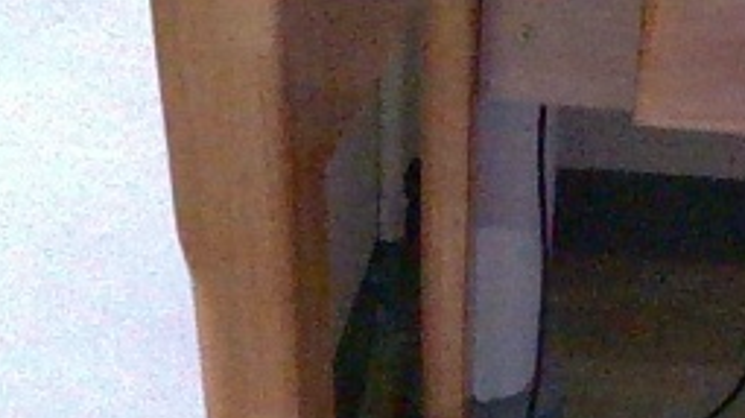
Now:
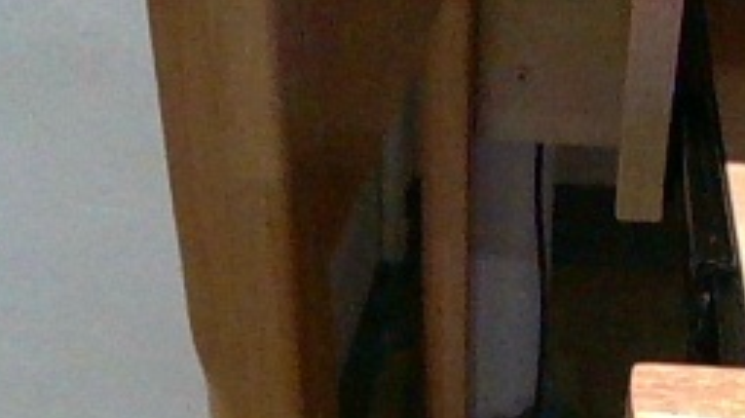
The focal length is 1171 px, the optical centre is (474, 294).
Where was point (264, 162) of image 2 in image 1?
[258, 29]
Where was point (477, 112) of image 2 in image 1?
[479, 72]
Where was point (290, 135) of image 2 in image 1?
[286, 3]
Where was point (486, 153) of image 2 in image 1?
[487, 116]
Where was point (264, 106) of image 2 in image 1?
out of view
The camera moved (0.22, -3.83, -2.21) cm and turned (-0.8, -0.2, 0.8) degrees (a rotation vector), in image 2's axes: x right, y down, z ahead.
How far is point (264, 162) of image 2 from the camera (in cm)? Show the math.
Match in image 1: (258, 29)
Lens distortion: small
With the camera's turn undone = (258, 29) rotated by (0.8, 0.2, -0.8) degrees = (258, 15)
Shift in y = 15 - 162 = -147 px
Pixels from centre = 15 - 294 = -279 px
Depth = (focal length * move down - pixels from centre * move ahead) / shift = (1171 * (-3.83) - (-279) * (-2.21)) / (-147) = (-4484.93 - 616.59) / (-147) = -5101.52 / (-147) = 34.7 cm
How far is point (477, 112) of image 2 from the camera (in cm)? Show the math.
Match in image 1: (479, 72)
Lens distortion: small
With the camera's turn undone = (479, 72) rotated by (0.8, 0.2, -0.8) degrees = (480, 55)
Shift in y = 55 - 112 = -57 px
Pixels from centre = 55 - 294 = -239 px
Depth = (focal length * move down - pixels from centre * move ahead) / shift = (1171 * (-3.83) - (-239) * (-2.21)) / (-57) = (-4484.93 - 528.19) / (-57) = -5013.12 / (-57) = 87.9 cm
